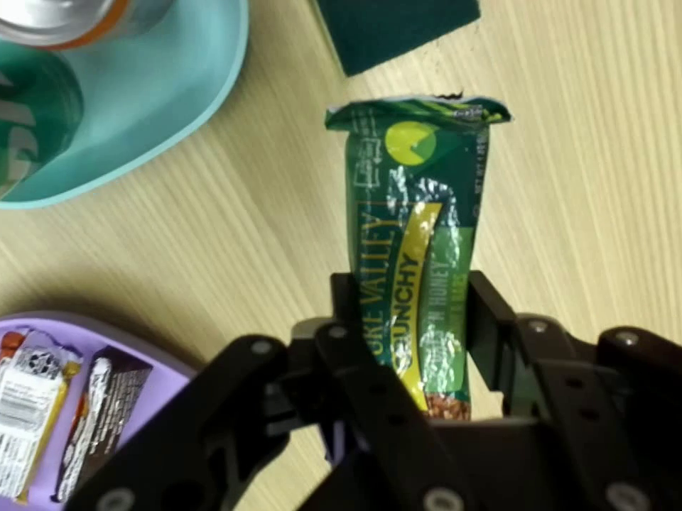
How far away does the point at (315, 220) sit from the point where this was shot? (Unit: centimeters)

29.9 centimeters

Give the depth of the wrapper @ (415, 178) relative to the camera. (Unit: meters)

0.146 meters

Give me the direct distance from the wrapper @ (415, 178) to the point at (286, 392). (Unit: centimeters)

6.9 centimeters

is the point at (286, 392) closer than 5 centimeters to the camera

nope

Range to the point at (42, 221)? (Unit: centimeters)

27.7 centimeters

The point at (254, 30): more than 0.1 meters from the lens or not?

yep

